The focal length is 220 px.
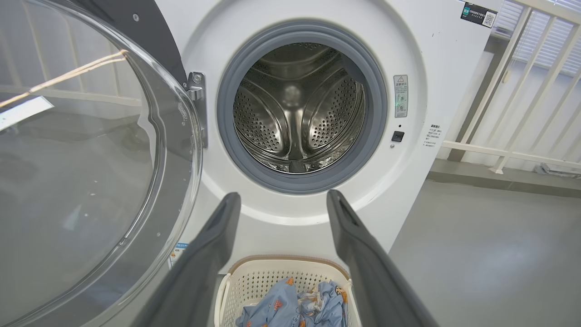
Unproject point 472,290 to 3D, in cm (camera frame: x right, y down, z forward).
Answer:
(56.1, 40.5, 66.0)

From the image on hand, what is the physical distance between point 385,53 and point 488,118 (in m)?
1.225

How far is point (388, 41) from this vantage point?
35.7cm

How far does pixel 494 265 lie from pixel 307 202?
30.88 inches

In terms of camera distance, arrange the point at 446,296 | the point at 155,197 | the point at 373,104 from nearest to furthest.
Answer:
the point at 155,197, the point at 373,104, the point at 446,296

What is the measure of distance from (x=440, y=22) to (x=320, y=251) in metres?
0.521

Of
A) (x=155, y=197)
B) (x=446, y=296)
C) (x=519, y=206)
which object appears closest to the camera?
(x=155, y=197)

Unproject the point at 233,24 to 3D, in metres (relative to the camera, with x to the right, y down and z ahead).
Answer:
(-0.084, -0.202, 0.338)

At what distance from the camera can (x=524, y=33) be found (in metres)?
0.945

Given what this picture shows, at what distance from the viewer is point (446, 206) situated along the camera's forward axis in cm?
107.6

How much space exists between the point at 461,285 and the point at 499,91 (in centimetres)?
100.6

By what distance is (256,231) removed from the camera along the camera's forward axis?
51.2cm

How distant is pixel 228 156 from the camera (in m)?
0.433

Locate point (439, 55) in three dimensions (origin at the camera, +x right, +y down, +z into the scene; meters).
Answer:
(0.245, -0.168, 0.359)

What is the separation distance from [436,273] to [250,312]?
0.606 meters

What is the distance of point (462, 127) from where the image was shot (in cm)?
122.5

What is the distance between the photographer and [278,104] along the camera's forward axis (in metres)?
0.712

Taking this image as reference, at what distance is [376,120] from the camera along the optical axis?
424 mm

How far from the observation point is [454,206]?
1084 mm

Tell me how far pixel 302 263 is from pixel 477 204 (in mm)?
1101

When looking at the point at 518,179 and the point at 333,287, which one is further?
the point at 518,179

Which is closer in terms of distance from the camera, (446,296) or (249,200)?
(249,200)

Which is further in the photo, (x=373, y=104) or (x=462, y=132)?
(x=462, y=132)
